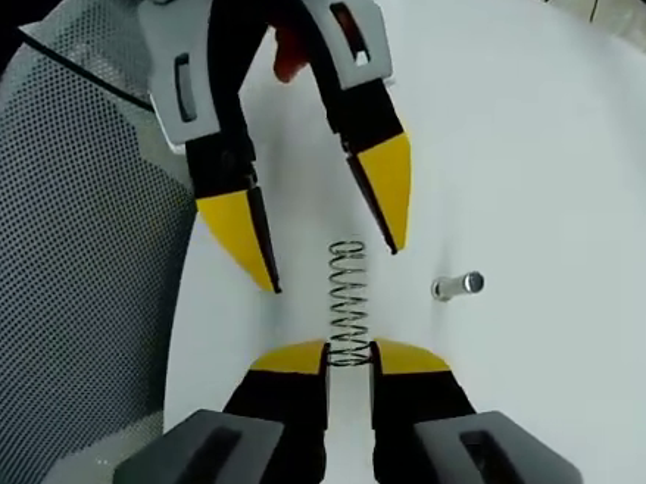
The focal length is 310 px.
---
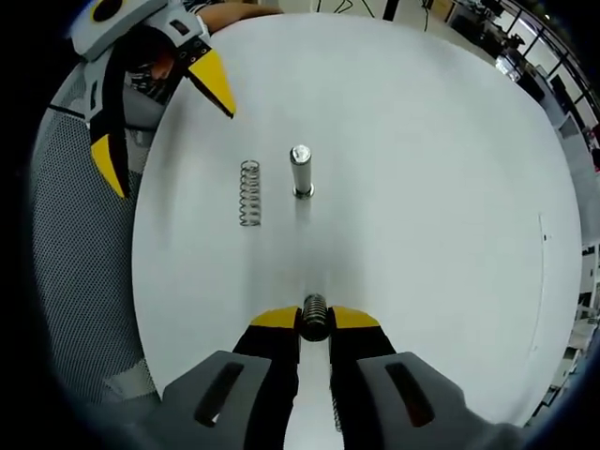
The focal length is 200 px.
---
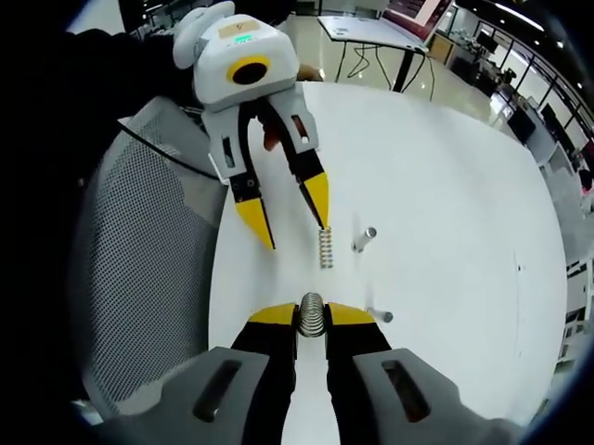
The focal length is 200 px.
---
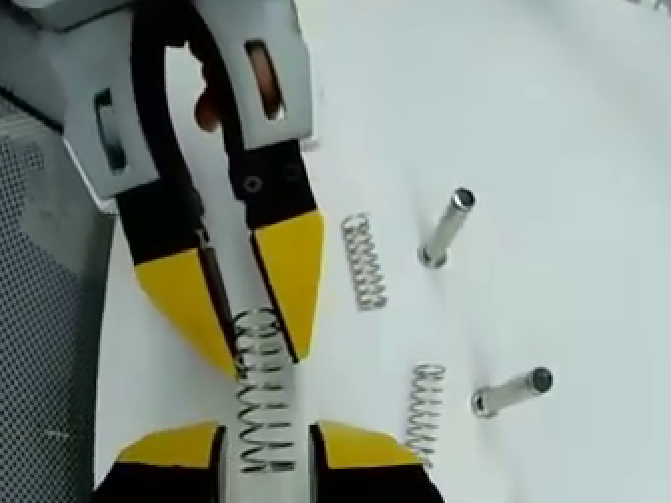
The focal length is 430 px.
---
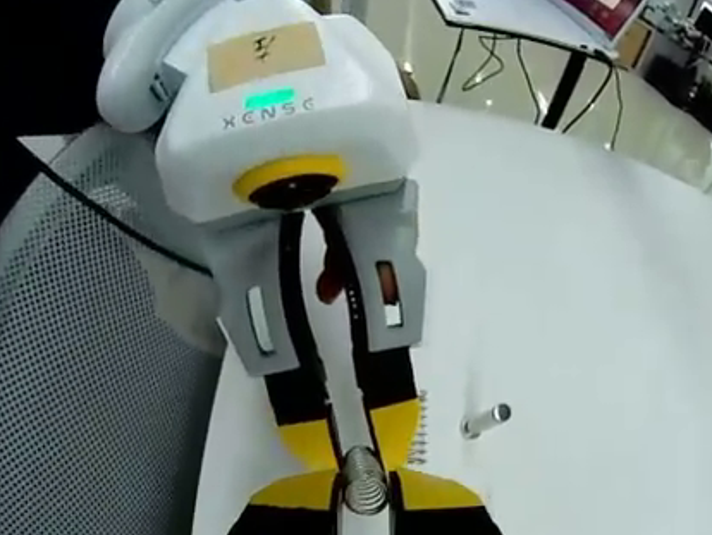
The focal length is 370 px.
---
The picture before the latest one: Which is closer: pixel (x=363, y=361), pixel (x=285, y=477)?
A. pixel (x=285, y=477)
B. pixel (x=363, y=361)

A

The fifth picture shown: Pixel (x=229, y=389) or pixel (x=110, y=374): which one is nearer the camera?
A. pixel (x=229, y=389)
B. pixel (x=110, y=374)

B

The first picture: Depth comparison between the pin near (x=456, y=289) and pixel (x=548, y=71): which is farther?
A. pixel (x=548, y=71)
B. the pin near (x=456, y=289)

A

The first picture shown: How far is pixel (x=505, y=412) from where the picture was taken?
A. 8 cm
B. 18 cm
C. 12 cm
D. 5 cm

B

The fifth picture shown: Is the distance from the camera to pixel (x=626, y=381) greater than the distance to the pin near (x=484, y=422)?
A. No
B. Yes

B

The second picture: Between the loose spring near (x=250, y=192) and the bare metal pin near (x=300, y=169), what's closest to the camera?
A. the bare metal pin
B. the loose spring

A

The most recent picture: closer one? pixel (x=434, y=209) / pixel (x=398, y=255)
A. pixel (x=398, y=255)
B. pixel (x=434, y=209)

A

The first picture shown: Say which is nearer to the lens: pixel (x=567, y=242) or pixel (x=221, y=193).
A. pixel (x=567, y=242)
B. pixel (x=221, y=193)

B

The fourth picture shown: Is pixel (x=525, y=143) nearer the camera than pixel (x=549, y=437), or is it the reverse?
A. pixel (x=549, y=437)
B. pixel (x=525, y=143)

A

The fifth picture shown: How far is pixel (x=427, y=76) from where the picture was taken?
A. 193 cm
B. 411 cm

A

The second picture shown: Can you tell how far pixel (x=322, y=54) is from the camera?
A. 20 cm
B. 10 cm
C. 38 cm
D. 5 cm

A

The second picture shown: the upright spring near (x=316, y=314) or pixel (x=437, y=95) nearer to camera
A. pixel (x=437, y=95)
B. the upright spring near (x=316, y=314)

B

